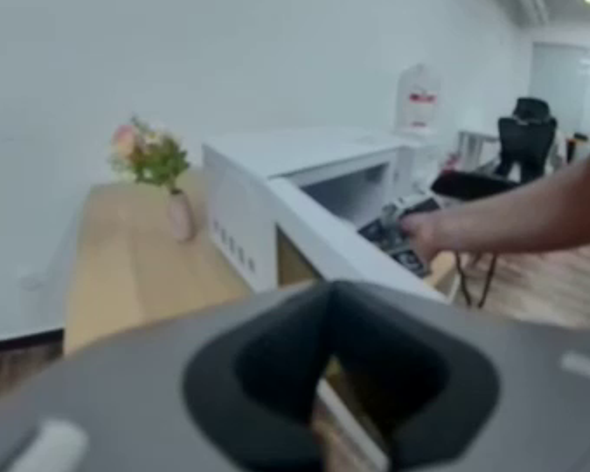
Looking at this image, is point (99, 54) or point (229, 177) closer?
point (229, 177)

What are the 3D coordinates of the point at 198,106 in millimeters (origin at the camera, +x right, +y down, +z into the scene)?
(-414, -508, 966)

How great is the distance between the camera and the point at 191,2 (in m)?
0.725

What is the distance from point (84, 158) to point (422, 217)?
3.651 ft

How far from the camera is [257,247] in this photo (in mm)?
415

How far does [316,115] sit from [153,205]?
933 mm

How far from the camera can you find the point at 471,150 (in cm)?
244.6

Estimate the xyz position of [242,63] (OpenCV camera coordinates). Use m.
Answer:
(-0.252, -0.725, 0.959)

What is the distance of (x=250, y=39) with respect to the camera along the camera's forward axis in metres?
0.916

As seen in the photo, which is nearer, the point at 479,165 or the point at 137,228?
the point at 137,228

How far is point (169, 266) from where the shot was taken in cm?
57.1

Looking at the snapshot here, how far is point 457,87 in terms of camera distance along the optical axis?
193.7 cm

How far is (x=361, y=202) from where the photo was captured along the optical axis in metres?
0.622

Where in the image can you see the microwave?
[290, 169]

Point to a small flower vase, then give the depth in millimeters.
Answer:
(157, 165), 493 millimeters

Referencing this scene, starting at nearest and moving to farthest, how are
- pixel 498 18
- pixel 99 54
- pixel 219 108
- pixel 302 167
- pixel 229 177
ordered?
pixel 302 167 → pixel 229 177 → pixel 99 54 → pixel 219 108 → pixel 498 18

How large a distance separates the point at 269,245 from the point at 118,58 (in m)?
0.937

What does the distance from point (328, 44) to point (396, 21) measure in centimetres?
64.5

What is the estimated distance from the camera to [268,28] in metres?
0.925
